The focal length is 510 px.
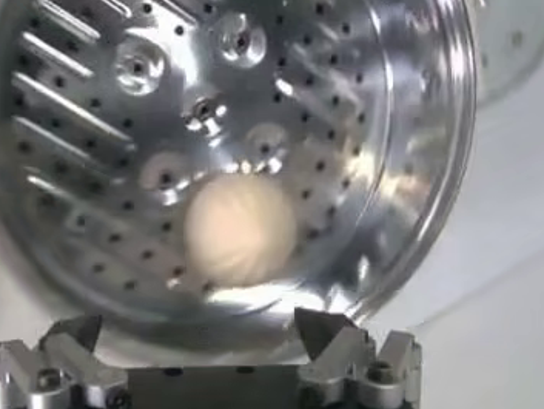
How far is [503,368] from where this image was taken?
2.142 feet

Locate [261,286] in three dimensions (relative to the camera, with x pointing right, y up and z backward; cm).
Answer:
(-0.8, -5.4, -33.7)

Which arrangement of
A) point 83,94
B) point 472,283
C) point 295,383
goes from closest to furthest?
point 295,383 → point 83,94 → point 472,283

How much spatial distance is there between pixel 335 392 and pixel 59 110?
9.37 inches

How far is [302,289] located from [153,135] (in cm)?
14.3

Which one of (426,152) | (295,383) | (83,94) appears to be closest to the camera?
(295,383)

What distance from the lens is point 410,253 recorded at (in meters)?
0.32

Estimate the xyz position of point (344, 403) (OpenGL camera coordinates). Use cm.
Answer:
(2.2, -6.1, -16.0)

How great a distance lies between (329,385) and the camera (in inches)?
6.14

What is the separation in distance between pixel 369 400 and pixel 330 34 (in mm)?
279

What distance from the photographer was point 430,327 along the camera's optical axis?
62.3 centimetres

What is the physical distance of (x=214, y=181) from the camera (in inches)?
13.55

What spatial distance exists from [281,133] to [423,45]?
105 mm

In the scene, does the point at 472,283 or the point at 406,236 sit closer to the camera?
the point at 406,236

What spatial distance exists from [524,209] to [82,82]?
1.814 feet

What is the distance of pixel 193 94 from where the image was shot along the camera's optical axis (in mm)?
335

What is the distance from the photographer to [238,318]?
320 millimetres

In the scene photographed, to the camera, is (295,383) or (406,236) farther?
(406,236)

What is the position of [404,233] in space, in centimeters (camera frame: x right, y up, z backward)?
(8.1, -1.9, -33.6)

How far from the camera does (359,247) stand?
1.171ft

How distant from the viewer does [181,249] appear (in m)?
0.34

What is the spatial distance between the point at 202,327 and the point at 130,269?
2.55 inches
